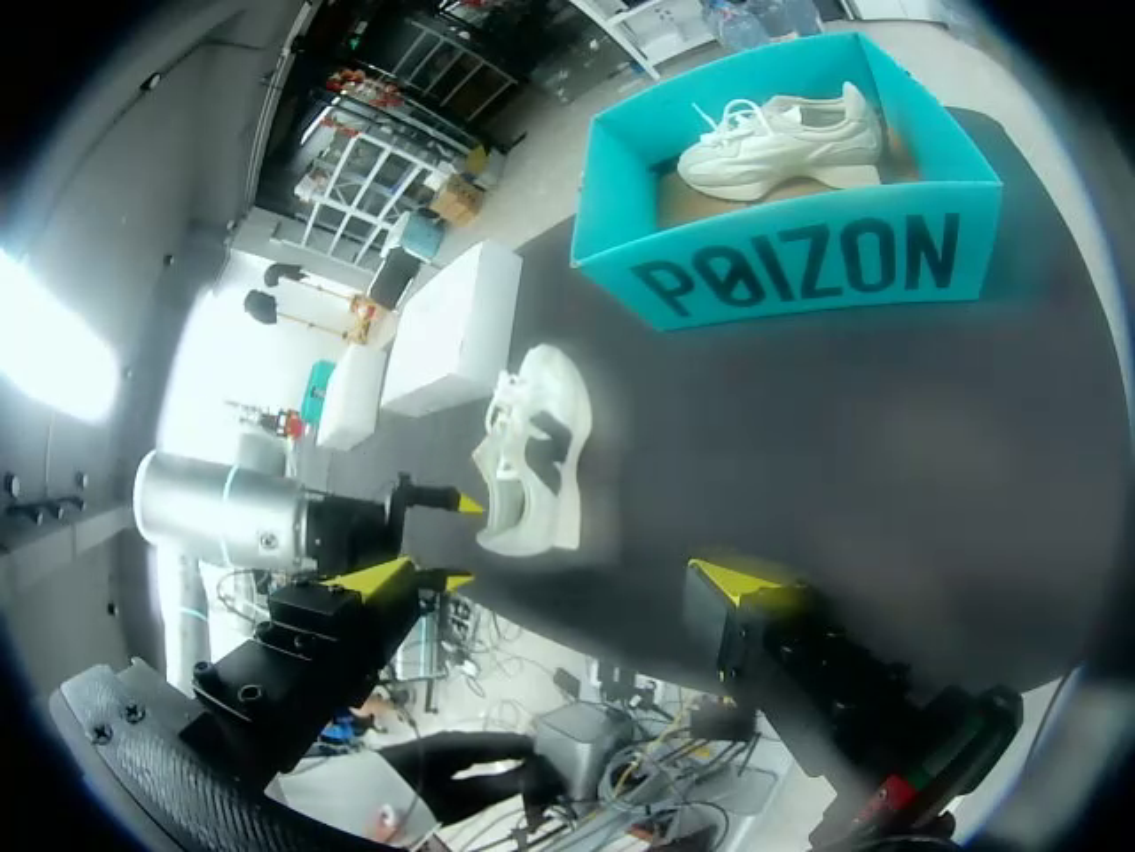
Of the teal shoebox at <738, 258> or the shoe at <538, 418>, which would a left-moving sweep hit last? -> the shoe
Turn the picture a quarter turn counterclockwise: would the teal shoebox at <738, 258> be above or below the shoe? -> above
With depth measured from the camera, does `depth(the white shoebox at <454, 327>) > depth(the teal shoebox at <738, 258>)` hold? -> yes
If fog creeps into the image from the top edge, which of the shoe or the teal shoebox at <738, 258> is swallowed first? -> the teal shoebox
